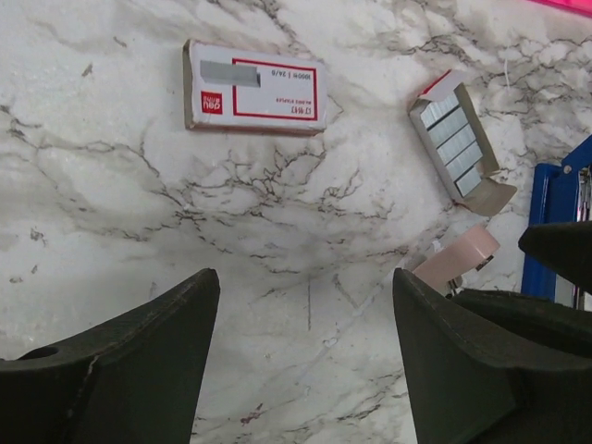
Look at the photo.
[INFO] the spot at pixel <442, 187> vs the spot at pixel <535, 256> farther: The spot at pixel <442, 187>
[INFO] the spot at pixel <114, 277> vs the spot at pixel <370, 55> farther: The spot at pixel <370, 55>
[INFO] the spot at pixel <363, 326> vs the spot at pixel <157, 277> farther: The spot at pixel <363, 326>
